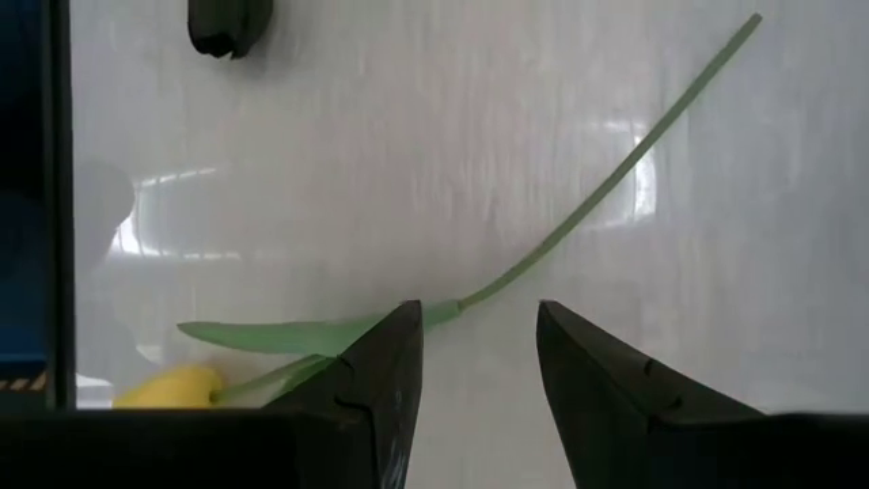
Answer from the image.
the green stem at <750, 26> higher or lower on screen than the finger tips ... Higher.
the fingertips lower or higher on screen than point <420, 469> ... Higher.
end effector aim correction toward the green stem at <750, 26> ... 12 cm right, 8 cm up.
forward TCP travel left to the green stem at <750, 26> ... 10 cm.
